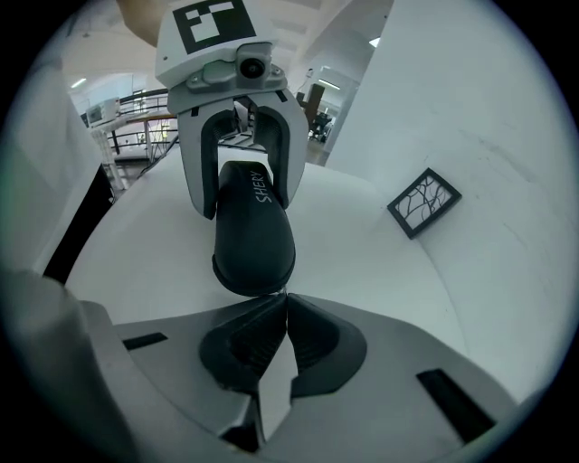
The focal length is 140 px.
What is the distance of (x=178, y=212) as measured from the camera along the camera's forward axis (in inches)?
5.75

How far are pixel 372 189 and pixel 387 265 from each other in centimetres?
29.4

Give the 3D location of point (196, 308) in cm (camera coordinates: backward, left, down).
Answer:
(-8.9, 7.4, 6.7)

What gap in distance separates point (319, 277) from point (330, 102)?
18.650 feet

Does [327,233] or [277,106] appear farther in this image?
[327,233]

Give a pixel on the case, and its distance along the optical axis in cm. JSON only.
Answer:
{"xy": [253, 240], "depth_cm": 9.0}

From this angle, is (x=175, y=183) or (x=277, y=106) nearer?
(x=277, y=106)

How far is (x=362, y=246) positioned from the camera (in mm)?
195

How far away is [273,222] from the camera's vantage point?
0.325 ft

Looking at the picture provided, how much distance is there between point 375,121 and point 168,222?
2.276 feet

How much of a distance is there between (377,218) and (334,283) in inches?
8.21

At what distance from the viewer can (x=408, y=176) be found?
297mm

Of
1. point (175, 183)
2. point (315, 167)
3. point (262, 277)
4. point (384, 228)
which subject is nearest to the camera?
point (262, 277)

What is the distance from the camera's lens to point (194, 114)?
7.6cm

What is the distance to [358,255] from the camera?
180 millimetres

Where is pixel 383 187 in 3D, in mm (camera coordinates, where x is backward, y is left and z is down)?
(-387, -311, -128)

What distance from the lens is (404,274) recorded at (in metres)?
0.18

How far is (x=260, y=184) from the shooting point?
0.12m
